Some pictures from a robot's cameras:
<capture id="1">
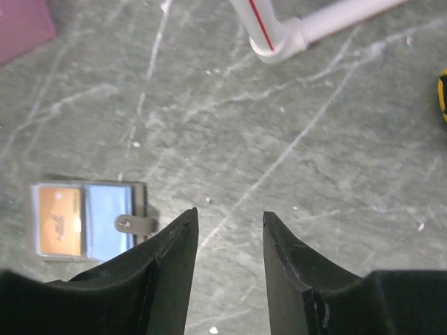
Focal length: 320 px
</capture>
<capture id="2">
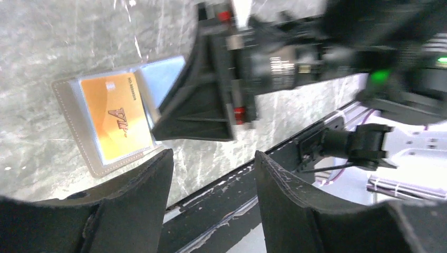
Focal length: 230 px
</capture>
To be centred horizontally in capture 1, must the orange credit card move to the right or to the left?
right
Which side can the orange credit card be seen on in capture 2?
left
